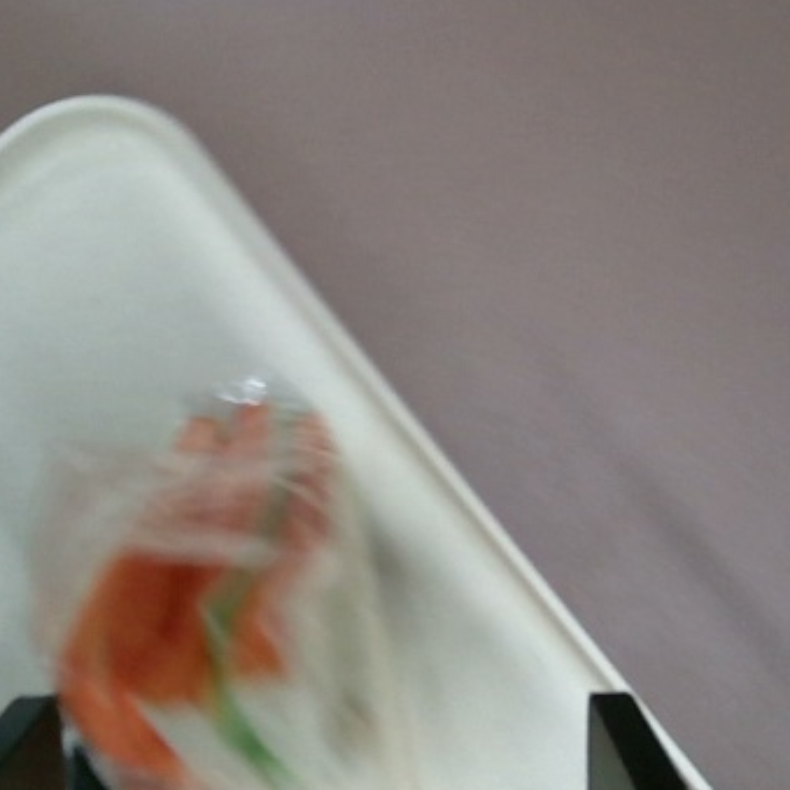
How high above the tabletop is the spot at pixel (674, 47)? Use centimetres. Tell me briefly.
It's 0.0 cm up.

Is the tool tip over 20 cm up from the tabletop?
No.

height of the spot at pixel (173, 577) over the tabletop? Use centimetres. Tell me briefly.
It's 6.0 cm up.

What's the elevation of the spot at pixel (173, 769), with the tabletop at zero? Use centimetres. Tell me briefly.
Its height is 5.5 cm.

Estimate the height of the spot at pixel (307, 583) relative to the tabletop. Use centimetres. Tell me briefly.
It's 5.3 cm up.

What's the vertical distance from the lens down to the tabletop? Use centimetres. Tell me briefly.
It's 24.9 cm up.

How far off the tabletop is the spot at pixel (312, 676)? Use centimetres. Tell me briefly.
Its height is 5.0 cm.

